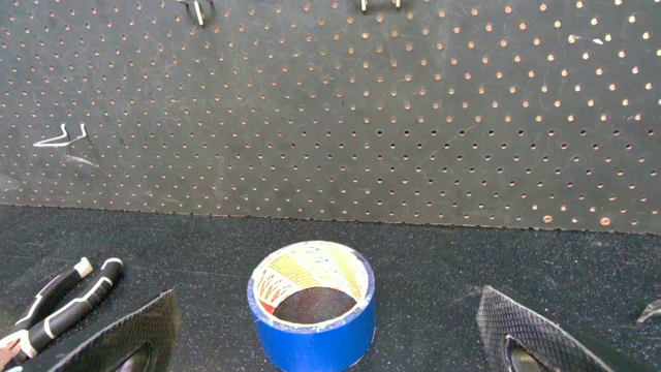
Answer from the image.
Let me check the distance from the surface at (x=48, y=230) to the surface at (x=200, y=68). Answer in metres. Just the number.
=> 0.289
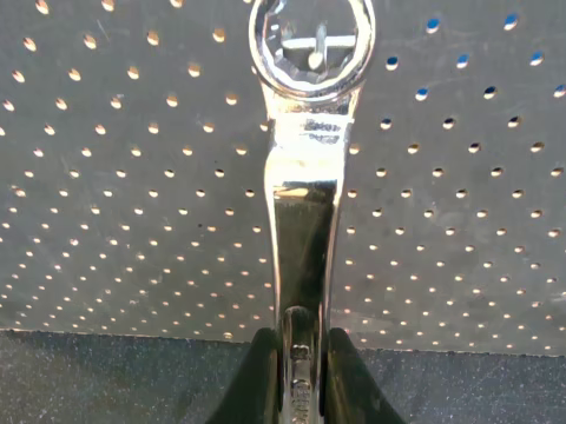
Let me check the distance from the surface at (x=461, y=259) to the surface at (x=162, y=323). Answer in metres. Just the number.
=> 0.219
